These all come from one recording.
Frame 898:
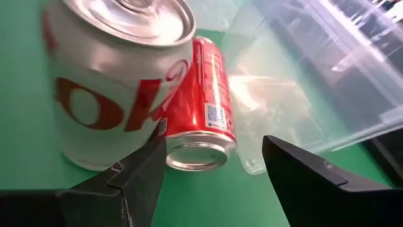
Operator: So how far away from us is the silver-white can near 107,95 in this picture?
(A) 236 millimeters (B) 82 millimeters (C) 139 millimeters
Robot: (B)
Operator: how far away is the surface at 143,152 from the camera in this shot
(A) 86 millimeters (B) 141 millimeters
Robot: (A)
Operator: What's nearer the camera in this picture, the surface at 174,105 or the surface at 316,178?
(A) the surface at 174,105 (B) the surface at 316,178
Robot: (B)
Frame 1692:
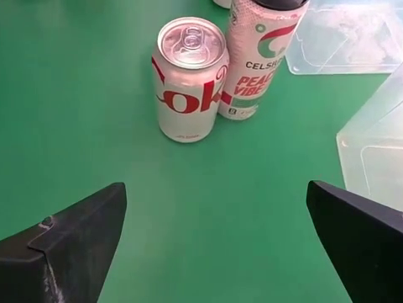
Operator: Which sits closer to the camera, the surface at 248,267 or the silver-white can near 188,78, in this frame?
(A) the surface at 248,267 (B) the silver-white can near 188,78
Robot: (B)
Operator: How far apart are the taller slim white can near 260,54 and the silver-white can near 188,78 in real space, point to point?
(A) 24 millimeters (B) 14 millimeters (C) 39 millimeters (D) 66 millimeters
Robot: (D)
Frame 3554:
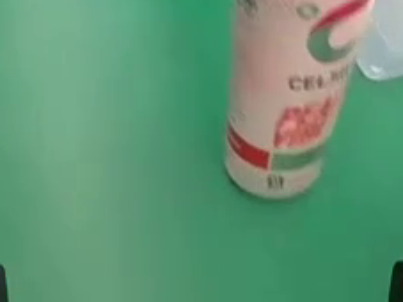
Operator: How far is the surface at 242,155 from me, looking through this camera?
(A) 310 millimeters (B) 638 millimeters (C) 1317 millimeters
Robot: (A)
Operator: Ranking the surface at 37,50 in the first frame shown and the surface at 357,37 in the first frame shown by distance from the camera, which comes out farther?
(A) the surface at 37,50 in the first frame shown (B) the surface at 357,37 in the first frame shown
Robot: (A)
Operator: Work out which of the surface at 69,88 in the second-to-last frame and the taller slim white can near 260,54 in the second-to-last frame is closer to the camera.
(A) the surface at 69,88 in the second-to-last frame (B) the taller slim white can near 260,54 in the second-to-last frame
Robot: (B)
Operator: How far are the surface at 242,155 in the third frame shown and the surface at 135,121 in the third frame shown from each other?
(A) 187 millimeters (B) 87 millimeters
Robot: (B)
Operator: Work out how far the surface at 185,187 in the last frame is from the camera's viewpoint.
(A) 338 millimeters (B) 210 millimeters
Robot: (A)
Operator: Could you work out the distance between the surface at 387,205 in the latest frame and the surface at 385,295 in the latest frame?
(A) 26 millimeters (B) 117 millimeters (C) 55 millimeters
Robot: (C)
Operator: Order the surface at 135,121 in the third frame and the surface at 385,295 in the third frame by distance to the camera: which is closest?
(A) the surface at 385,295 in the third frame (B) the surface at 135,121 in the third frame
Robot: (A)
